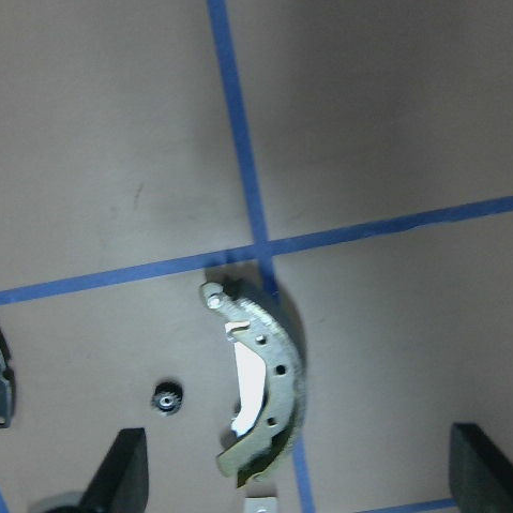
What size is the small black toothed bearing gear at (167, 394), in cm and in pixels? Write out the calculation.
Physical size: about 2.3 cm
Opposite edges: (167, 382), (167, 415)
Apparent size = 415 - 382 = 33 px
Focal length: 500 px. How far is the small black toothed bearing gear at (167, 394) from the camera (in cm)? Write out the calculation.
Depth = focal length * physical size / apparent size = 500 * 2.3 / 33 = 34.8 cm
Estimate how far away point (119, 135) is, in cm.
30.1
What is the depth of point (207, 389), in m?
0.36
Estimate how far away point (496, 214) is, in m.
0.32
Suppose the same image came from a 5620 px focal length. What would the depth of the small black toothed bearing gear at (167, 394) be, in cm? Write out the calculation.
Depth = focal length * physical size / apparent size = 5620 * 2.3 / 33 = 391.7 cm
